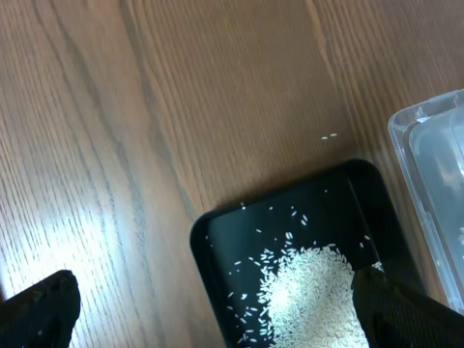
Measured left/right from the fingertips, the black tray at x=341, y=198 sits 13.1 cm to the right.
The along-axis distance from the fingertips to the black tray works out to 20.7 cm.
